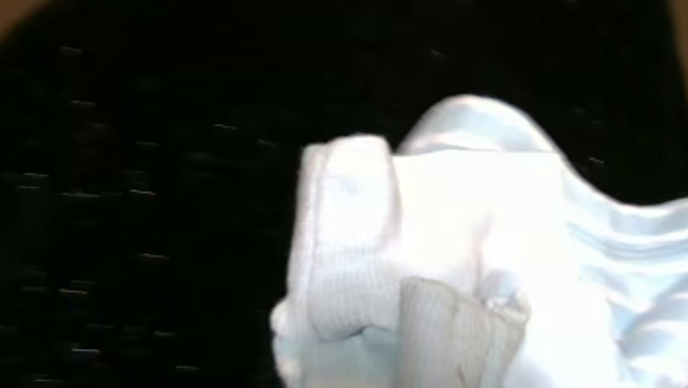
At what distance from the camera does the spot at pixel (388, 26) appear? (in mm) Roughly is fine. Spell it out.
one hundred seventy-three millimetres

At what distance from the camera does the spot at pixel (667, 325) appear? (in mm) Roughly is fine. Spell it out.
one hundred forty-nine millimetres

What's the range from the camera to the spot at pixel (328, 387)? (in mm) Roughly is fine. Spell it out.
one hundred six millimetres

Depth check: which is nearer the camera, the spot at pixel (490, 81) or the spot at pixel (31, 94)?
the spot at pixel (31, 94)

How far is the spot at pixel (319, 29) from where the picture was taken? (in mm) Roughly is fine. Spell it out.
one hundred sixty-eight millimetres

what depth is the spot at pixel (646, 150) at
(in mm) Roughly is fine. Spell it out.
one hundred eighty-two millimetres

